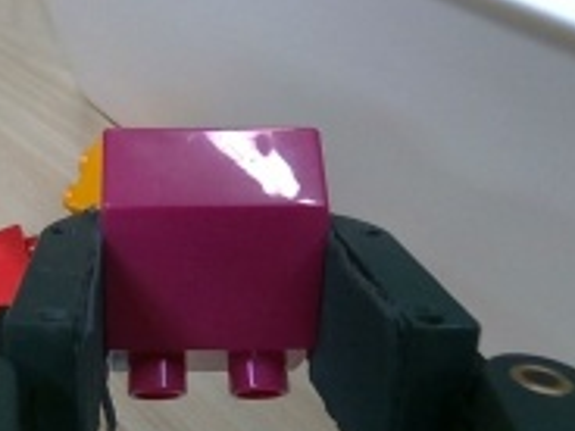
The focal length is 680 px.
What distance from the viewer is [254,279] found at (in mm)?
95

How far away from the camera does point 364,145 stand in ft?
0.551

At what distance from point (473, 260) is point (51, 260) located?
0.119m

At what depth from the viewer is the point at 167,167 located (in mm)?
94

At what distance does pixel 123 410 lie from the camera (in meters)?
0.221

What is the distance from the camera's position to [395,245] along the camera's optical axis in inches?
3.74

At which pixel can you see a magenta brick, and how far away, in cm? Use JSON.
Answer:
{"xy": [207, 257], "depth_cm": 9.4}

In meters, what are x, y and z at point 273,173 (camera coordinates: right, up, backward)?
(-0.002, 0.006, -0.097)

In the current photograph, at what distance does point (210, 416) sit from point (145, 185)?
147 mm

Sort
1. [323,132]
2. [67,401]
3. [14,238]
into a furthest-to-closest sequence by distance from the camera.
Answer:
[14,238] → [323,132] → [67,401]

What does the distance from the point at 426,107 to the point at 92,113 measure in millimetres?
183

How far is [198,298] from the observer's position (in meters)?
0.095

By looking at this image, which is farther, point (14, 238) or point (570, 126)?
point (14, 238)

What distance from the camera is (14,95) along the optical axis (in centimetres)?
29.1

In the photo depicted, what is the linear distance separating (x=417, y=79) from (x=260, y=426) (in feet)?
0.426

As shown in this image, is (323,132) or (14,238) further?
(14,238)

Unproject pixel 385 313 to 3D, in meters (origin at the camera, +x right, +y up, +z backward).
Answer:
(0.010, -0.011, -0.078)

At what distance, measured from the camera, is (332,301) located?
9.3cm
